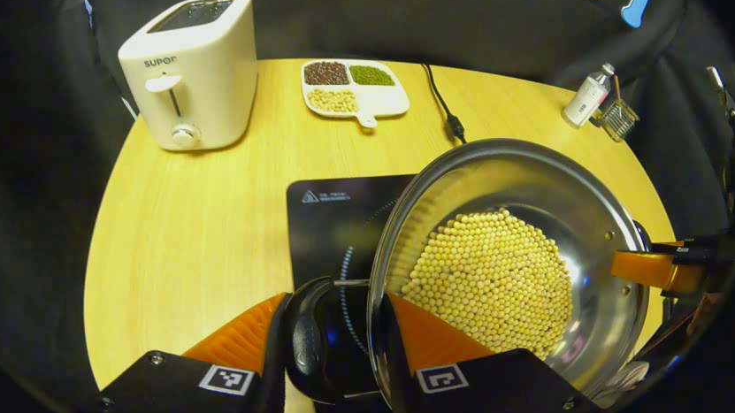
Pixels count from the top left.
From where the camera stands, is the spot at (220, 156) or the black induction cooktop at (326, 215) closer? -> The black induction cooktop at (326, 215)
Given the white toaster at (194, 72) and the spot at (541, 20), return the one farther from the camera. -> The spot at (541, 20)
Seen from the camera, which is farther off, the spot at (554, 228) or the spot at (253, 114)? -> The spot at (253, 114)
